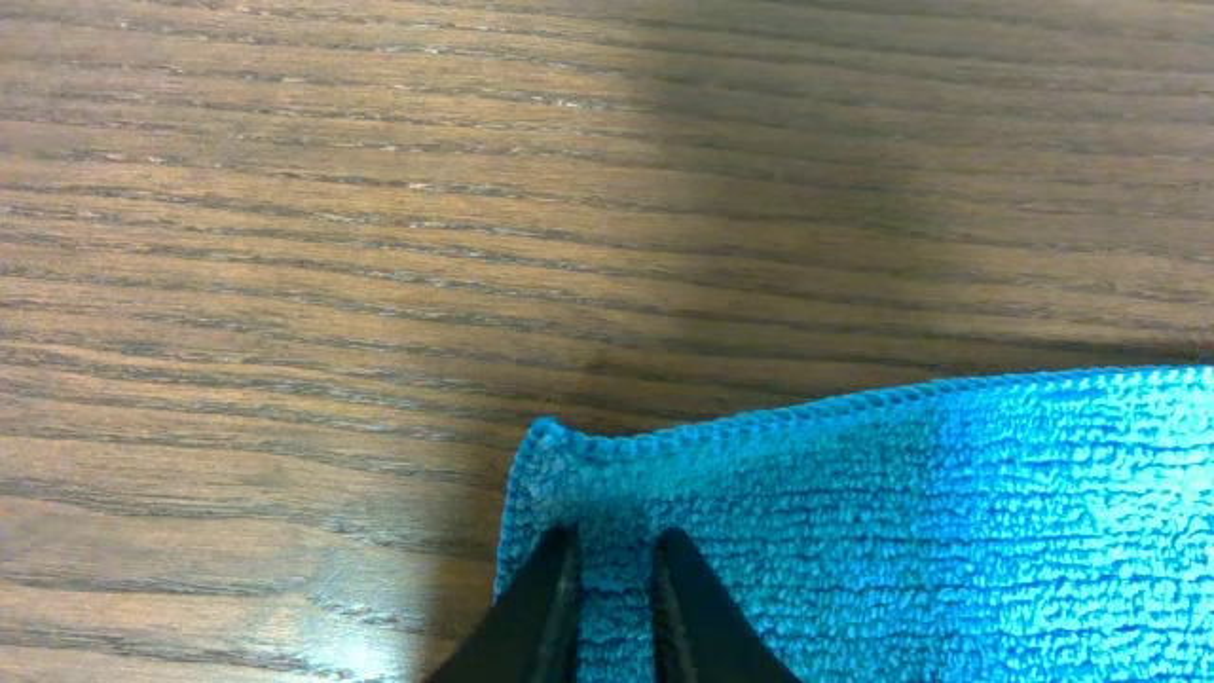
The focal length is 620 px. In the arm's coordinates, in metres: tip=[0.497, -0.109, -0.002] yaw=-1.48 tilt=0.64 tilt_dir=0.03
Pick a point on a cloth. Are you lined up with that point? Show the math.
Cloth: at (945, 528)
Where the gripper would land if lowered vertically: (605, 558)
Gap right in the picture ≈ 0.054 m
Gap up in the picture ≈ 0.005 m
Picture right, in the arm's axes = (cos(yaw), sin(yaw)) = (cos(-1.48), sin(-1.48)) = (0.091, -0.996)
Picture up, in the arm's axes = (-sin(yaw), cos(yaw)) = (0.996, 0.091)
Move = gap right × picture right + gap up × picture up = 0.054 × (0.091, -0.996) + 0.005 × (0.996, 0.091) = (0.010, -0.053) m
Goal = tip + move = (0.497, -0.109) + (0.010, -0.053) = (0.507, -0.162) m
Length of the move = √(0.010² + (-0.053)²) = 0.054 m
Lined up (within 0.02 m)? 0.054 ≥ 0.02, so no
